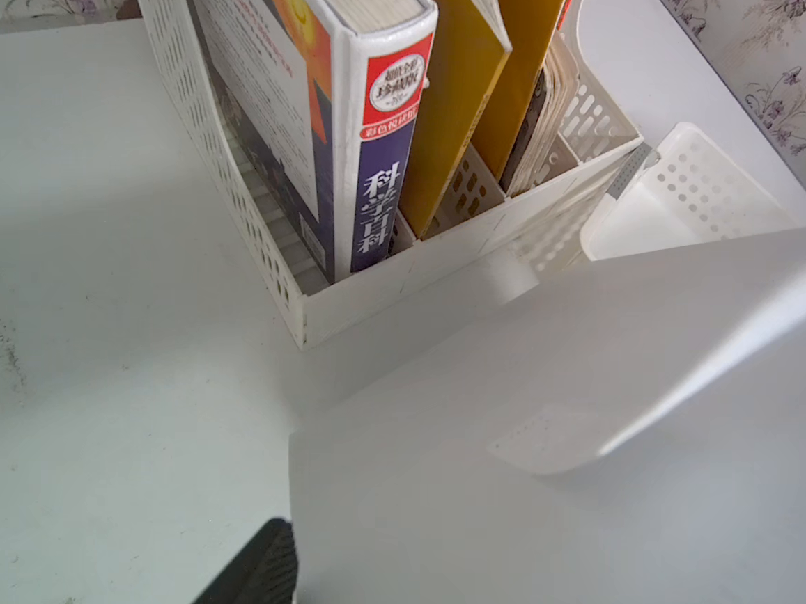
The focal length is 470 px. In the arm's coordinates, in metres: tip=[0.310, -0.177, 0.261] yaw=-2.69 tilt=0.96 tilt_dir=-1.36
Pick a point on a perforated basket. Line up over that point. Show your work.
Perforated basket: at (481, 220)
Spot straight below the gripper: (333, 523)
Gap right in the picture: about 0.073 m
Gap up in the picture: about 0.178 m
Picture right, in the arm's axes = (cos(yaw), sin(yaw)) = (cos(-2.69), sin(-2.69)) = (-0.900, -0.436)
Picture up, in the arm's axes = (-sin(yaw), cos(yaw)) = (0.436, -0.900)
Move = gap right * picture right + gap up * picture up = 0.073 * (-0.900, -0.436) + 0.178 * (0.436, -0.900) = (0.012, -0.192) m
New position = tip + move = (0.310, -0.177) + (0.012, -0.192) = (0.322, -0.369) m
Length of the move = sqrt(0.012^2 + (-0.192)^2) = 0.192 m
Lined up already (within 0.02 m)? 0.192 >= 0.02, so no
